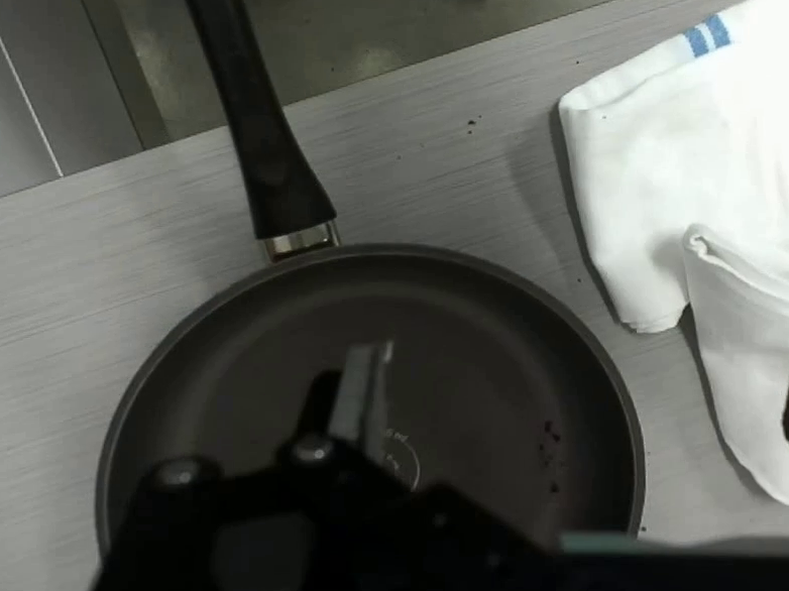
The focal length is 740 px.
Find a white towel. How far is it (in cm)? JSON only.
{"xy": [722, 132], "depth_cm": 44.4}
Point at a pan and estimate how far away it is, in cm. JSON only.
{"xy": [512, 412], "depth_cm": 48.4}
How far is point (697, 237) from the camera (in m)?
0.44
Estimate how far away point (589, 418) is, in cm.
48.1
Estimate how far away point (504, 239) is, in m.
0.46
